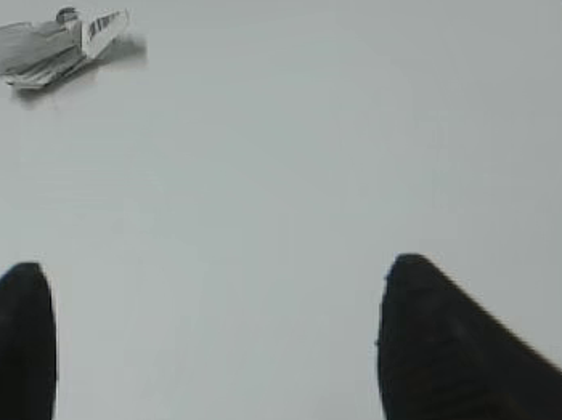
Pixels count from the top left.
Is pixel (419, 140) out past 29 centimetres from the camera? yes
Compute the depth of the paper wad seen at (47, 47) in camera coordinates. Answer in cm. 40.9 centimetres
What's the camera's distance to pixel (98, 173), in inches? 15.4 inches
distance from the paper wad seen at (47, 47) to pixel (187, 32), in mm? 82 millimetres
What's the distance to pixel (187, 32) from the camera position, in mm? 448 millimetres
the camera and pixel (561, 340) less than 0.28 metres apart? no
